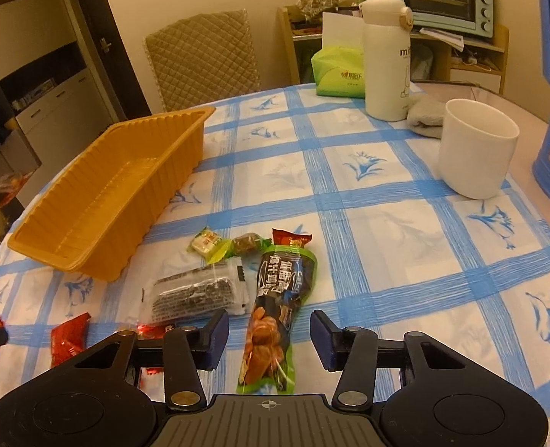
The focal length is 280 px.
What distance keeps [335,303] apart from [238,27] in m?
1.101

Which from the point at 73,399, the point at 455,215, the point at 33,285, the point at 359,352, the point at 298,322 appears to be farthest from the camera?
the point at 33,285

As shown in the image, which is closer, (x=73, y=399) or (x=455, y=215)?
(x=73, y=399)

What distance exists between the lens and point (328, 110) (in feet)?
1.416

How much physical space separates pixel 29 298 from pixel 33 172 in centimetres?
212.3

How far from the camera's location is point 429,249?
0.219 meters

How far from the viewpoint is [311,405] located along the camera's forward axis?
0.052 metres

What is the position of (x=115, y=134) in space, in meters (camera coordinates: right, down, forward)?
(-0.264, -0.154, 0.407)

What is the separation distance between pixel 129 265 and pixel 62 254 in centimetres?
13.8

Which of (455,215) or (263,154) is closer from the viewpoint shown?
(455,215)

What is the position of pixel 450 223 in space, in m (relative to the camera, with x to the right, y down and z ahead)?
(0.166, -0.003, 0.233)

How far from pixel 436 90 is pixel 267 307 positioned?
555 mm

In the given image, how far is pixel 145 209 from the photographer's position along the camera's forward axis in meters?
0.273

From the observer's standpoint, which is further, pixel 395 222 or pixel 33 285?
pixel 33 285

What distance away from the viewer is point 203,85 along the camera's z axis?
1050 millimetres

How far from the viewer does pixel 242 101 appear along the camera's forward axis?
525 mm

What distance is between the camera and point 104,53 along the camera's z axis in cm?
227.3

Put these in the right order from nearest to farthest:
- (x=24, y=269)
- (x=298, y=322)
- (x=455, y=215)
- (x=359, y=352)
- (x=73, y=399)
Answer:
(x=73, y=399) → (x=359, y=352) → (x=298, y=322) → (x=455, y=215) → (x=24, y=269)

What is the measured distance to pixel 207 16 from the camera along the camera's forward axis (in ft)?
2.870

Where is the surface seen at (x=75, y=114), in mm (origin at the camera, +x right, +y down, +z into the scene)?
(-1878, -1091, 2084)

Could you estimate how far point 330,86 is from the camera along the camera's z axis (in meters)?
0.453

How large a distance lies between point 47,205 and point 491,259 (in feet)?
1.713

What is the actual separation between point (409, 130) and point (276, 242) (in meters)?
0.272
